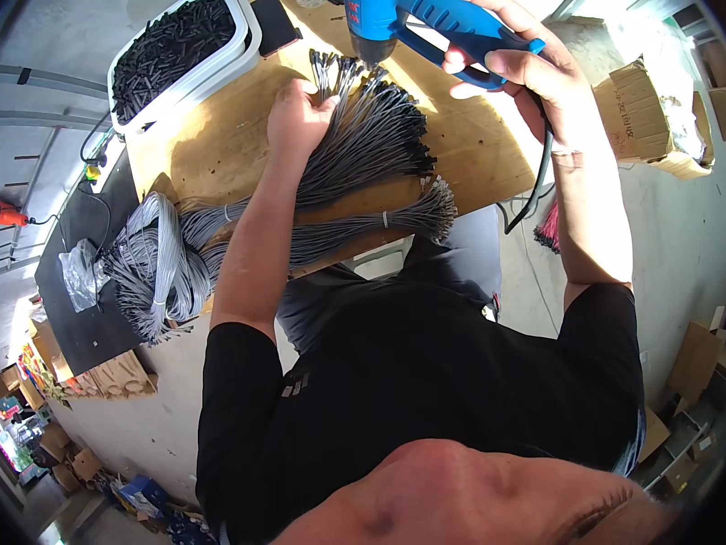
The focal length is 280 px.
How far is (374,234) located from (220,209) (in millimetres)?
274

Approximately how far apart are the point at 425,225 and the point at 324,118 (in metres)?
0.220

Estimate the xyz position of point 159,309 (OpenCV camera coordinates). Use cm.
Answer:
(-40.9, 8.1, 45.1)

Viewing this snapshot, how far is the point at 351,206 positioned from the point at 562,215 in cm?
31.6

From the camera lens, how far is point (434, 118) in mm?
389

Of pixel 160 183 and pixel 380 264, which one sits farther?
pixel 380 264

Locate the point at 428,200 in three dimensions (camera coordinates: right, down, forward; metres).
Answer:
(0.100, -0.109, 0.406)

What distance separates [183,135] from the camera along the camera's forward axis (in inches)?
16.37

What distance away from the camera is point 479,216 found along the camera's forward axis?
493mm

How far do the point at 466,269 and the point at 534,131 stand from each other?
1.100 feet

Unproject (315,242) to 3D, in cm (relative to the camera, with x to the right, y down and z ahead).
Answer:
(-7.6, -4.8, 44.1)

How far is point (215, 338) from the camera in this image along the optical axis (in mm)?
308

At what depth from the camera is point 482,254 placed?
499mm

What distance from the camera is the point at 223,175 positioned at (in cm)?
43.6

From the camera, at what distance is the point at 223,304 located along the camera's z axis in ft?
1.061

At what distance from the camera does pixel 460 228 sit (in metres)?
0.502

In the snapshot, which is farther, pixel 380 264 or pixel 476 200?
pixel 380 264

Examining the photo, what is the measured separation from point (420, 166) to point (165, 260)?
1.518ft

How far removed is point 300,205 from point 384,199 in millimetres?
137

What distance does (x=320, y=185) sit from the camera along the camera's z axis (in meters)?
0.424
